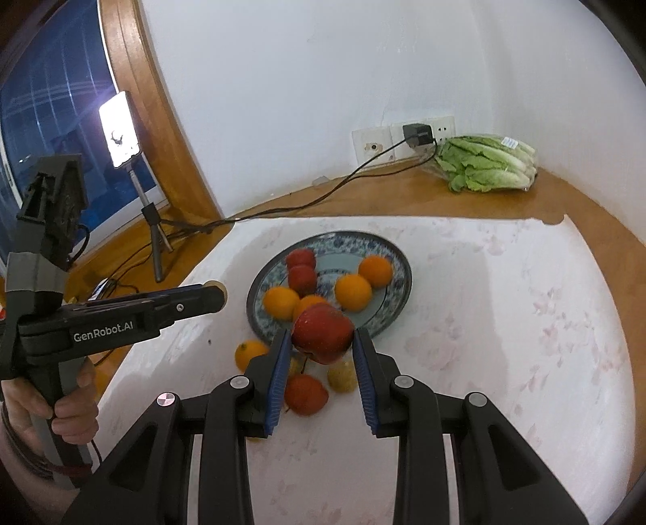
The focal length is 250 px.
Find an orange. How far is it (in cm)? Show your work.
Location: (353, 292)
Edges: (350, 274), (356, 311)
Size in pixels = √((356 - 350)² + (311 - 274)²) = 37 px
Actual size ≈ 3.4 cm
Depth = focal length × actual size / size in pixels = 250 × 3.4 / 37 = 23.0 cm
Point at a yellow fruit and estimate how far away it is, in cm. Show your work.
Location: (279, 301)
Edges: (273, 317), (286, 287)
Size in pixels = √((286 - 273)² + (317 - 287)²) = 33 px
Actual size ≈ 3.1 cm
Depth = focal length × actual size / size in pixels = 250 × 3.1 / 33 = 23.5 cm
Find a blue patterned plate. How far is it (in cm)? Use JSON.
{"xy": [339, 252], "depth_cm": 30.3}
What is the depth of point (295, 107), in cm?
41.8
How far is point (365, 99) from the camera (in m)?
0.426
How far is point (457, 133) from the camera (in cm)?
48.3
